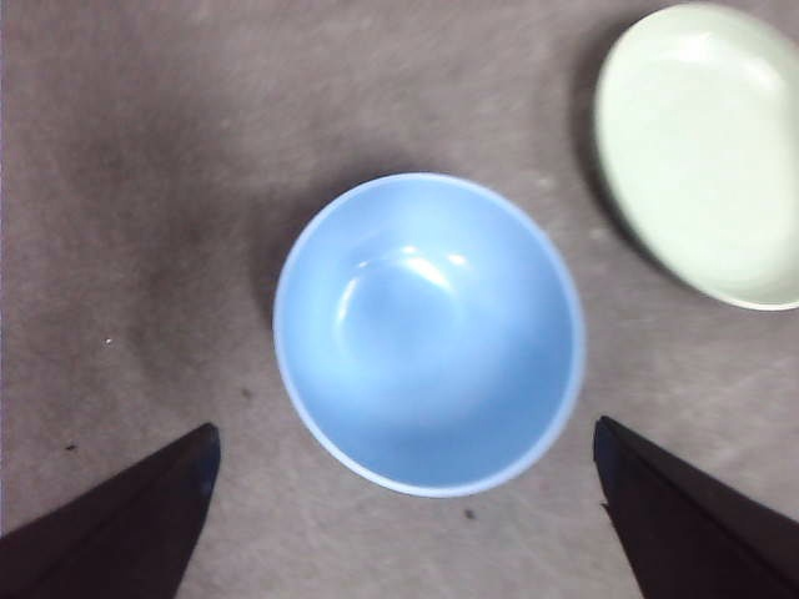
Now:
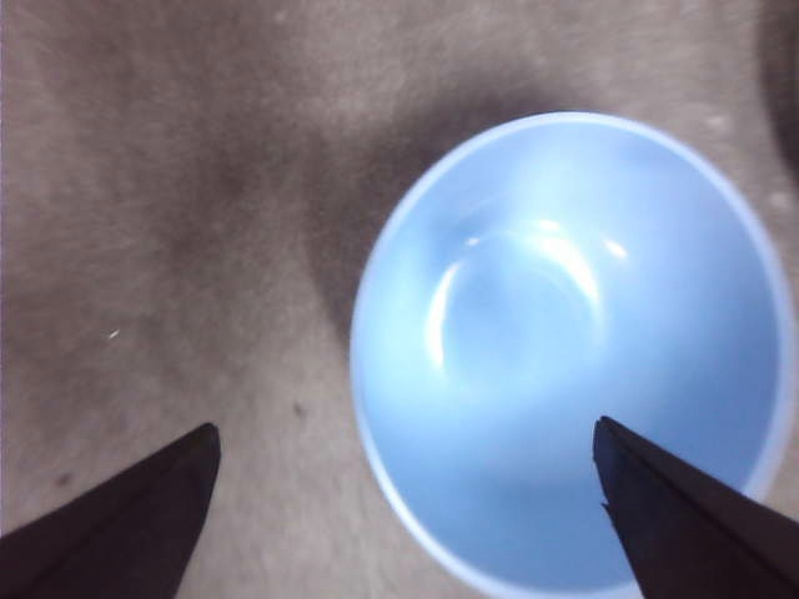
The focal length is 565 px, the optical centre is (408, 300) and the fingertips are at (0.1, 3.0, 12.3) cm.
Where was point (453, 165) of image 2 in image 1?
[337, 209]
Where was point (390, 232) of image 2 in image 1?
[294, 258]
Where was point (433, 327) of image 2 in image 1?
[340, 324]
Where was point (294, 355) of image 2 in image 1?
[241, 353]
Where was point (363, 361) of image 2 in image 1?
[288, 351]
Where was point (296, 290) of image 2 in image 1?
[241, 306]
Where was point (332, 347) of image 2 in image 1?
[269, 347]
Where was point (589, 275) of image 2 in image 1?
[450, 286]
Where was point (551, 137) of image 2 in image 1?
[406, 190]
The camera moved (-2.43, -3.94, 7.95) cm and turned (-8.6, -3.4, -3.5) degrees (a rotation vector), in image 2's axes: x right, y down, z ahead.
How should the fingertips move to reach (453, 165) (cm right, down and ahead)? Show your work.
Match in image 1: (337, 209)
Lens distortion: small
Without the rotation = (337, 209) rotated by (8.6, 3.4, 3.5) degrees = (377, 117)
Disparity in x = 377 − 453 = -76 px
Pixels from centre = 377 − 408 = -31 px
Depth = (focal length × move right − pixels from centre × move ahead) ÷ disparity = (565 × (-2.43) − (-31) × 7.95) ÷ (-76) = (-1372.95 − (-246.45)) ÷ (-76) = -1126.5 ÷ (-76) = 14.8 cm
Right of the camera = (x − centre x) × depth ÷ focal length = (453 − 408) × 14.8 ÷ 565 = 1.2 cm
Down from the camera = (y − centre y) × depth ÷ focal length = (165 − 300) × 14.8 ÷ 565 = -3.5 cm
Offset = (right, down, depth) − fingertips = (1.2, -3.5, 14.8) − (0.1, 3.0, 12.3) = (1.1, -6.5, 2.5) cm
Between the fingers? no
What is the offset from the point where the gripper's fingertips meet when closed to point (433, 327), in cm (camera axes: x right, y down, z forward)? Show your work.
Match in image 1: (340, 324)
Lens distortion: small
Without the rotation = (340, 324) rotated by (8.6, 3.4, 3.5) degrees = (375, 236)
Disparity in y = 236 − 327 = -91 px
Pixels from centre = 236 − 300 = -64 px
Depth = (focal length × move down − pixels from centre × move ahead) ÷ disparity = (565 × (-3.94) − (-64) × 7.95) ÷ (-91) = (-2226.1 − (-508.8)) ÷ (-91) = -1717.3 ÷ (-91) = 18.9 cm
Right of the camera = (x − centre x) × depth ÷ focal length = (433 − 408) × 18.9 ÷ 565 = 0.8 cm
Down from the camera = (y − centre y) × depth ÷ focal length = (327 − 300) × 18.9 ÷ 565 = 0.9 cm
Offset = (right, down, depth) − fingertips = (0.8, 0.9, 18.9) − (0.1, 3.0, 12.3) = (0.7, -2.1, 6.6) cm
Between the fingers? no
